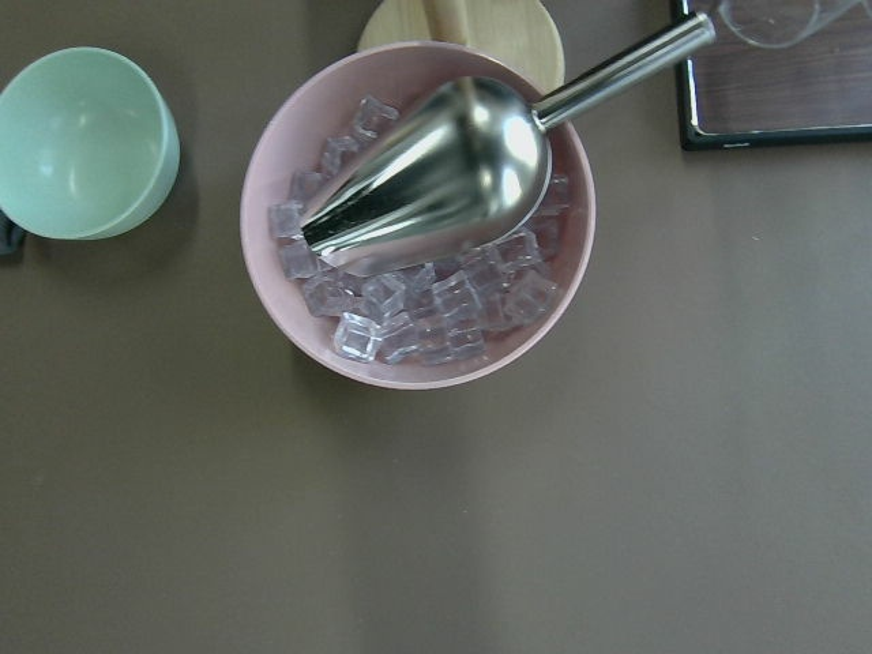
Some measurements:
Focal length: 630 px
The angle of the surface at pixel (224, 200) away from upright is 90°.
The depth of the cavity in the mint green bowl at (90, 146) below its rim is 5 cm.
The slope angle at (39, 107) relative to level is 62°.
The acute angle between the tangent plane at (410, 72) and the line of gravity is 24°.
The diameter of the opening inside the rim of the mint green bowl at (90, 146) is 13 cm.
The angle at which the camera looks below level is 81°.
